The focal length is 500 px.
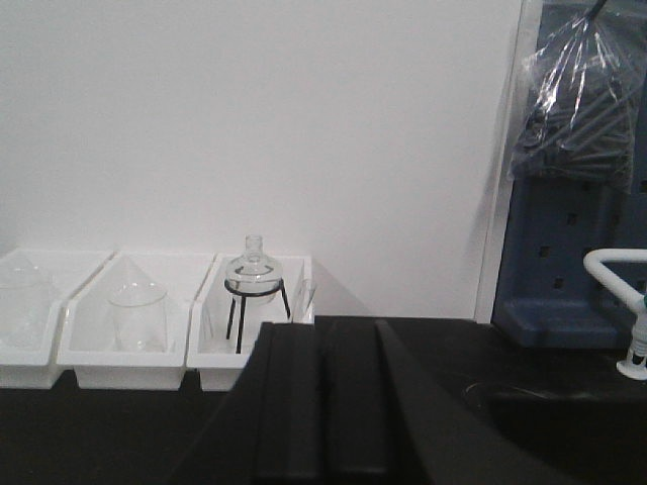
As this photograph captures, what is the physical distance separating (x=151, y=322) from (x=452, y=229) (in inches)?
18.70

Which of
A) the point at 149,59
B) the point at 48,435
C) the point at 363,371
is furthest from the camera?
the point at 149,59

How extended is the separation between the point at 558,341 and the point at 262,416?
0.77 metres

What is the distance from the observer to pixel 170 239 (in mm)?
799

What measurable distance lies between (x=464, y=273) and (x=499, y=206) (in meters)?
0.12

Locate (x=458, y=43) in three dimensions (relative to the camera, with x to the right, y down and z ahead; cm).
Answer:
(20.0, -26.0, 72.3)

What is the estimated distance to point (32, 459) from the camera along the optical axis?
20.82 inches

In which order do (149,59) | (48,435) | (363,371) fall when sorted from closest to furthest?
1. (363,371)
2. (48,435)
3. (149,59)

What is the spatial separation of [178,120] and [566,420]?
0.66 meters

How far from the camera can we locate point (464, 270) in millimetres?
828

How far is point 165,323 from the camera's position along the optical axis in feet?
2.26

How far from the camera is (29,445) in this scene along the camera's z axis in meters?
0.55

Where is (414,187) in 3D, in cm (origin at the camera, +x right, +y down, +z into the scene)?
(15.0, -5.8, 78.4)

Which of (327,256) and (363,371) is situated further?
(327,256)

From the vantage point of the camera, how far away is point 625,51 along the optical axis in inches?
26.72

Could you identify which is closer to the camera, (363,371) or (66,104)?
(363,371)

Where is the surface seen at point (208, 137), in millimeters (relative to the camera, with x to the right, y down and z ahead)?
(-165, -130, 753)

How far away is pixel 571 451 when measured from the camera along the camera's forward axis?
582 mm

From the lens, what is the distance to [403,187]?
0.78 meters

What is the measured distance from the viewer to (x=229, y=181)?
0.77 meters

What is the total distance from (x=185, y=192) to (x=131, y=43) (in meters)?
0.22

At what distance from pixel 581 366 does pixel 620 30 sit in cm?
47.1

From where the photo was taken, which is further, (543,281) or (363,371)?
(543,281)
